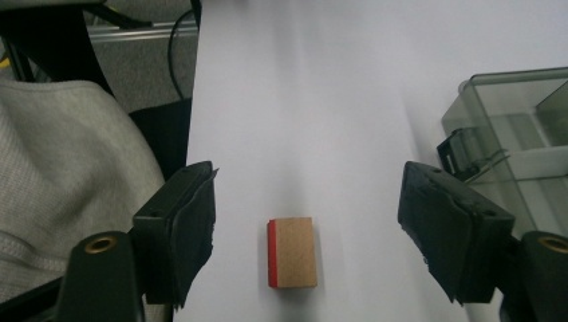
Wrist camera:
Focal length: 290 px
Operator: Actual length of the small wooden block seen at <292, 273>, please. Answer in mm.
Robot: approximately 34 mm
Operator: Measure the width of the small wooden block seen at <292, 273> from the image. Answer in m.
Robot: approximately 0.024 m
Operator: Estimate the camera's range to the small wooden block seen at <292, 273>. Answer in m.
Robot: approximately 0.147 m
